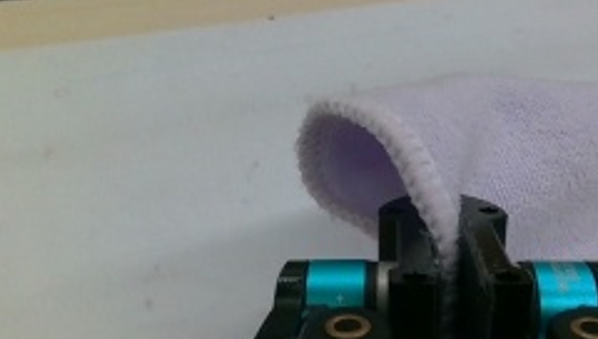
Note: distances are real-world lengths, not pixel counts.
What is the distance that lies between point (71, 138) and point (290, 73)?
3.49 inches

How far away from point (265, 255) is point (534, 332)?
109mm

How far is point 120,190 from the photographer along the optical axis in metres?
0.19

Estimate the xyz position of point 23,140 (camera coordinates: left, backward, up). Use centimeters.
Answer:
(9.5, -20.9, 0.9)

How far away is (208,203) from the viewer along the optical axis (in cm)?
18.9

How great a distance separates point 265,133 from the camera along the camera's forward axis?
0.703ft

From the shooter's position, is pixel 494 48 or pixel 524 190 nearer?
pixel 524 190

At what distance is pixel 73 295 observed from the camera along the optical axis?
0.539 ft

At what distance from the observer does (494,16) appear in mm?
282

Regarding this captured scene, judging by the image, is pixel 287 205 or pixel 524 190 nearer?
pixel 524 190

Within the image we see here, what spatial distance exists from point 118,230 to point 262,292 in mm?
51

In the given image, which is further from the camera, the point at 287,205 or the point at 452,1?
the point at 452,1

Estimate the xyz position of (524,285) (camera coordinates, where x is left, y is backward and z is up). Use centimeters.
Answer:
(-3.3, -7.3, -1.7)

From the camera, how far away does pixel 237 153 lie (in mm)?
206

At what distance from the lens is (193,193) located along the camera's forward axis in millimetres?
192

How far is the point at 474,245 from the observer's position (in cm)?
8.6

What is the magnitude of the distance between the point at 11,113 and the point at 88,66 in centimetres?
3.6
